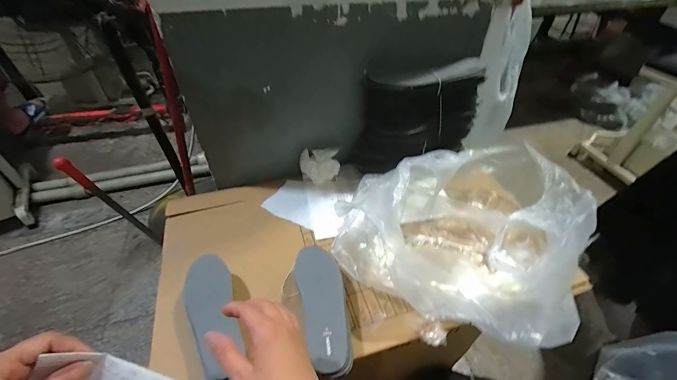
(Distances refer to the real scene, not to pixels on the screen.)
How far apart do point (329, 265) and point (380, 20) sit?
1.481 ft

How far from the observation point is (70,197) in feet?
4.95

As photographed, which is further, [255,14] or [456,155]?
[456,155]

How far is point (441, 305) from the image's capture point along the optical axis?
1.583 ft

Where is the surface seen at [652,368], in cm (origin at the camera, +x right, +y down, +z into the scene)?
(62.4, 35.5, 63.2)

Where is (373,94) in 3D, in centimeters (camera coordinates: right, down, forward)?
(7.2, -19.7, 65.4)

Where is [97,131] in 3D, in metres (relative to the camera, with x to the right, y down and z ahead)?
(-1.380, -0.337, 1.820)

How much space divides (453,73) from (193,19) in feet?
1.55

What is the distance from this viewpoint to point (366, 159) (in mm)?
753

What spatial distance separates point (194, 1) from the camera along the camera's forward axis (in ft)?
1.50

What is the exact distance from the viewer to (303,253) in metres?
0.53

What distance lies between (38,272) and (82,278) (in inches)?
8.07

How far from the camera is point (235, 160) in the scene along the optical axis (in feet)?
2.68

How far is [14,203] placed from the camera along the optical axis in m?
1.32

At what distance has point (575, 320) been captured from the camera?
19.31 inches

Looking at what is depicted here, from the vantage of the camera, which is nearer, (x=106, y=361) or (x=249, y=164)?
(x=106, y=361)

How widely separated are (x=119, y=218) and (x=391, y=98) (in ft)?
4.42

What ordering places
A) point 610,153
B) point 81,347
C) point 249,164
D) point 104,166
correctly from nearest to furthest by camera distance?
point 81,347, point 249,164, point 610,153, point 104,166

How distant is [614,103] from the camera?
6.070 ft

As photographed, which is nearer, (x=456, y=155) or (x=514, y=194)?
(x=456, y=155)

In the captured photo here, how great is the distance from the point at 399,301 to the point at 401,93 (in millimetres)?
387

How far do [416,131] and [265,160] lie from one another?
415 mm

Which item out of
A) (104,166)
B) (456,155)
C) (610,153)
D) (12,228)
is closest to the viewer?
(456,155)
